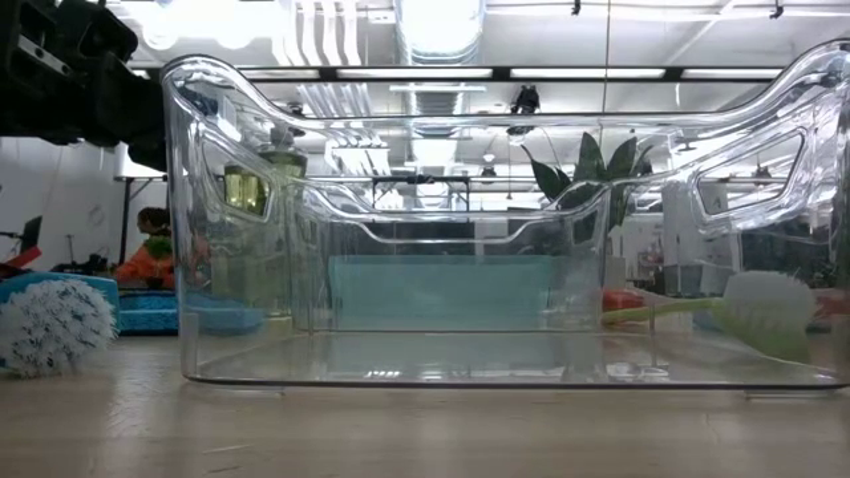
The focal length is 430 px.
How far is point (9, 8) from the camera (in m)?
0.273
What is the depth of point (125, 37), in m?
0.383
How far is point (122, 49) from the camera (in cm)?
38.5
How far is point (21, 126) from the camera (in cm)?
34.1
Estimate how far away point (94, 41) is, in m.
0.358
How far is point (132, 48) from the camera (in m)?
0.393
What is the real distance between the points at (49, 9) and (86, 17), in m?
0.077
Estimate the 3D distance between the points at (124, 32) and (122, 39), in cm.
0.6
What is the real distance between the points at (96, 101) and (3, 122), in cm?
9.5
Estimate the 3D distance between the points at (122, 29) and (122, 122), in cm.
10.5
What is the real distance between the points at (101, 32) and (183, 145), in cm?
11.8
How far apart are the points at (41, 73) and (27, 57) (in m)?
0.020
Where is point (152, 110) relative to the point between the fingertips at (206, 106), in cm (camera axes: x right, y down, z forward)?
-3.5, 0.8, -1.6
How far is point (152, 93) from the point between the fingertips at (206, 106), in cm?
4.0
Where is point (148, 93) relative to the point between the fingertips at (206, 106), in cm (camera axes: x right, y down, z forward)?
-4.1, -0.7, -1.2
